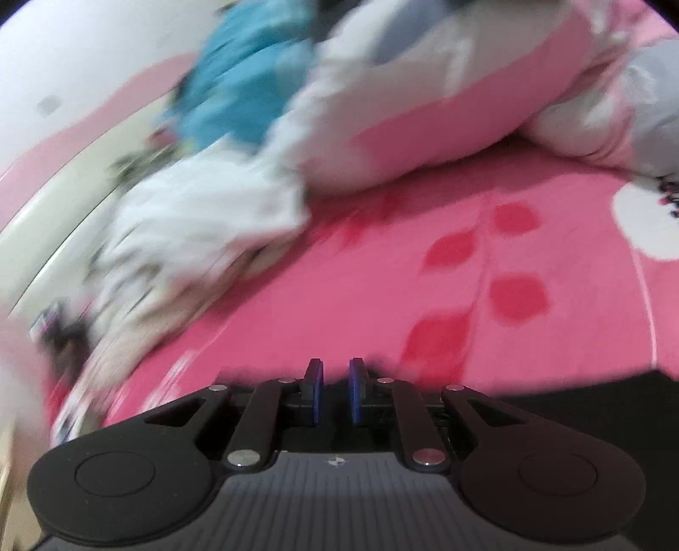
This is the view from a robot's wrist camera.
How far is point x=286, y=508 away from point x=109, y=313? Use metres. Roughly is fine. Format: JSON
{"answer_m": 0.46}
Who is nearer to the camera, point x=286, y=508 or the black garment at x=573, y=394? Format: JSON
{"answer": "point x=286, y=508"}
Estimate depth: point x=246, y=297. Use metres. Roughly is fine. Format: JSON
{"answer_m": 0.34}
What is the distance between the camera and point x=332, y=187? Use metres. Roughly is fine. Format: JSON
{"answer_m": 0.36}
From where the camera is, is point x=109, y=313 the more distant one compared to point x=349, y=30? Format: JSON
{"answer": true}
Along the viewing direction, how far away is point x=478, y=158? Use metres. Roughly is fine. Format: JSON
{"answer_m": 0.31}
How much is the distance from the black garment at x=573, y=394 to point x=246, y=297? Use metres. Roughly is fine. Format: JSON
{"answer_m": 0.31}
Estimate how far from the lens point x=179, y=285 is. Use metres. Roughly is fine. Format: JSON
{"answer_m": 0.34}
